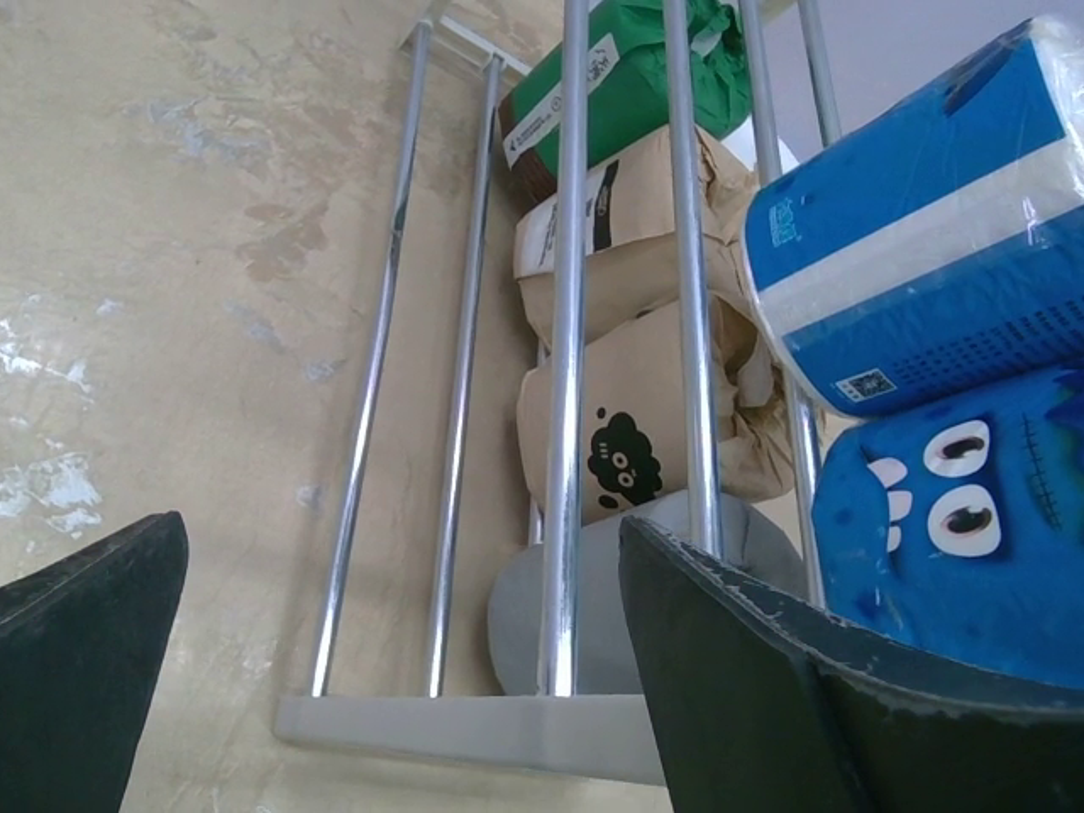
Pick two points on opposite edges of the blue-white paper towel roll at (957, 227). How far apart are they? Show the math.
Physical span ≈ 9.6 cm
Edges: (917, 92), (1002, 376)
Apparent span = √((1002 - 917)² + (376 - 92)²) = 296 px
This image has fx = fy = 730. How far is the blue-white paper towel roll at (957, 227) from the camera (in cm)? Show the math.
Depth = focal length · physical span / apparent span = 730 · 9.6 / 296 = 23.7 cm
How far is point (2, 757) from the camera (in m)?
0.085
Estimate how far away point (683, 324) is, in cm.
25.8
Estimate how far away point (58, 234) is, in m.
0.346
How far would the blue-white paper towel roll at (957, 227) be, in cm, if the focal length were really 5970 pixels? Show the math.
Depth = focal length · physical span / apparent span = 5970 · 9.6 / 296 = 193.6 cm
